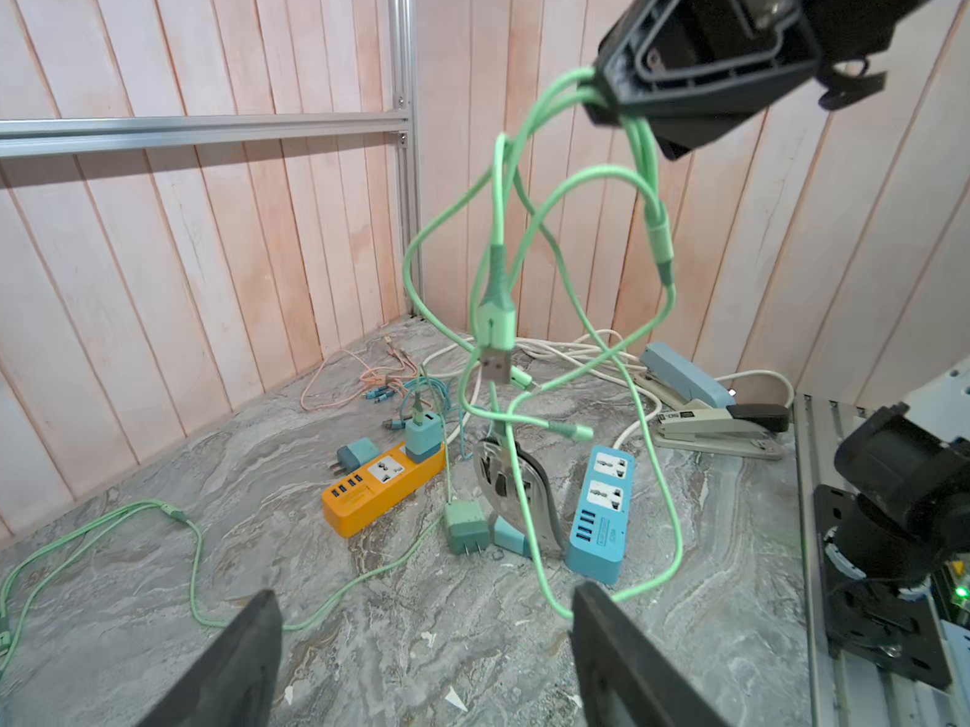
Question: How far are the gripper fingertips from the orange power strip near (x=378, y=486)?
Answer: 37.8 centimeters

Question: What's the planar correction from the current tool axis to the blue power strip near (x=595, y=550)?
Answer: right by 15.6 centimeters, then down by 22.9 centimeters

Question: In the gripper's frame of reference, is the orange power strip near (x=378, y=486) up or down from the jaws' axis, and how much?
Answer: down by 23.4 centimeters

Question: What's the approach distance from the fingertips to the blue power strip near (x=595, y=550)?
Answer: 20.7 centimeters

